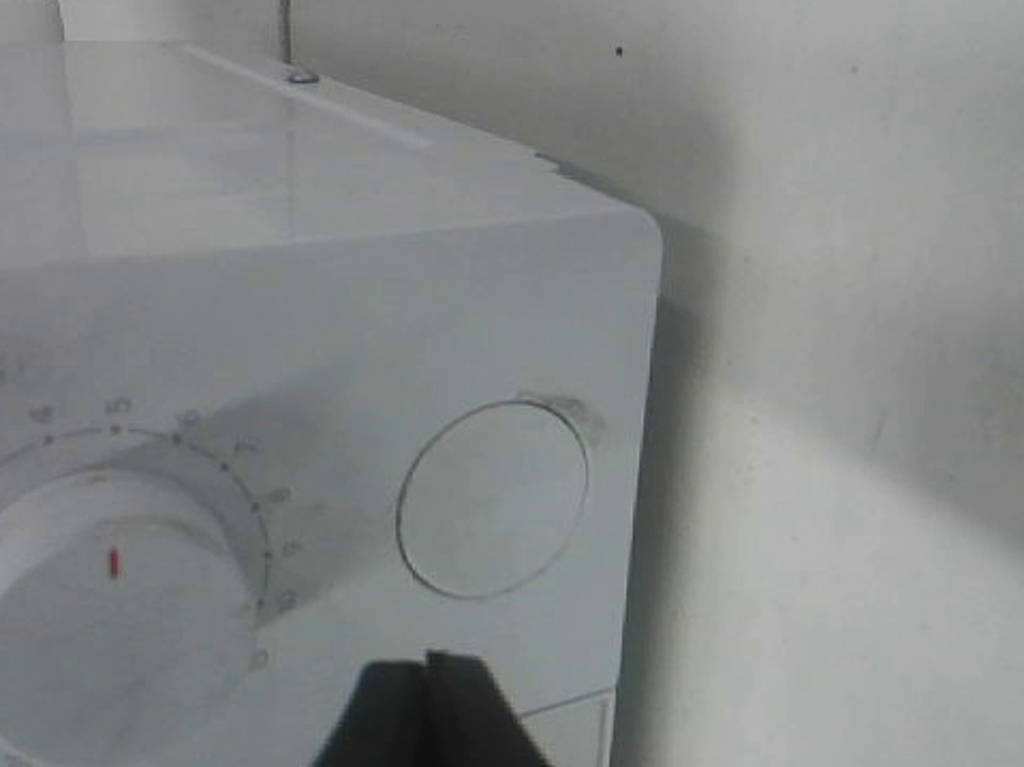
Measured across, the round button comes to 0.035 m.
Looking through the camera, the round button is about 0.174 m away.
